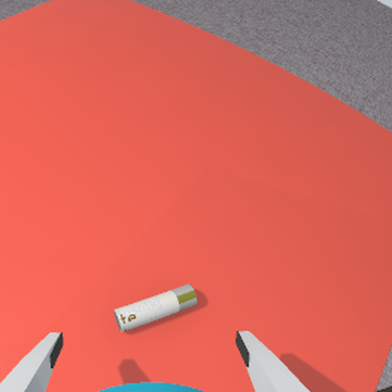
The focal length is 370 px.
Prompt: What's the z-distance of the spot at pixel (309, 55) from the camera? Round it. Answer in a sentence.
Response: The camera sees the spot at pixel (309, 55) at a depth of 211 centimetres.

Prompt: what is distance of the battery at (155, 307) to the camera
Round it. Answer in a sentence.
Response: The distance between the lens and the battery at (155, 307) is 21 centimetres.

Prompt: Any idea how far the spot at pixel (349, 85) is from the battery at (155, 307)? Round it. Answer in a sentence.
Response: The Euclidean distance from the spot at pixel (349, 85) to the battery at (155, 307) measures 213 centimetres.

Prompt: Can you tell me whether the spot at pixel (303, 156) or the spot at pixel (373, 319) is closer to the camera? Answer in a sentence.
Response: Of the spot at pixel (303, 156) and the spot at pixel (373, 319), the shallower in depth is the spot at pixel (373, 319).

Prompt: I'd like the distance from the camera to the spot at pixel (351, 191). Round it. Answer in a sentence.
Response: The spot at pixel (351, 191) sits 33 centimetres from the camera.

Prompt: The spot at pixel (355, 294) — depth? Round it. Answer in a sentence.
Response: From the viewpoint of this photo, the spot at pixel (355, 294) is 26 centimetres away.

